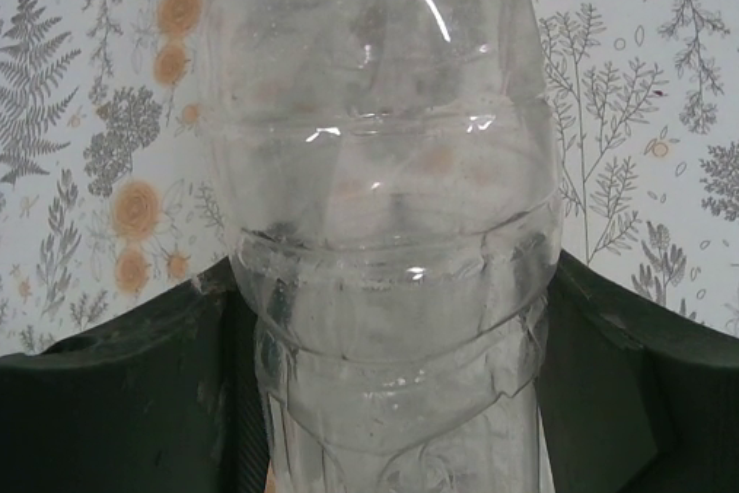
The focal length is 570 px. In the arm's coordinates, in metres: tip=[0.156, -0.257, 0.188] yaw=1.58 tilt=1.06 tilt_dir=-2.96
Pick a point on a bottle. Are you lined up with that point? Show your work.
Bottle: at (379, 181)
Going straight down, the gripper lands at: (406, 237)
Gap right in the image ≈ 0.021 m (as if seen from straight overhead; perspective puts the point's pixel left of the landing spot)
Gap up in the image ≈ 0.004 m
Image right, in the arm's axes = (cos(yaw), sin(yaw)) = (cos(1.58), sin(1.58)) = (-0.009, 1.000)
Image up, in the arm's axes = (-sin(yaw), cos(yaw)) = (-1.000, -0.009)
Move = gap right × image right + gap up × image up = 0.021 × (-0.009, 1.000) + 0.004 × (-1.000, -0.009) = (-0.004, 0.021) m
Goal = tip + move = (0.156, -0.257) + (-0.004, 0.021) = (0.152, -0.236) m
Distance to move = √((-0.004)² + 0.021²) = 0.021 m
Lined up (within 0.02 m)? 0.021 ≥ 0.02, so no
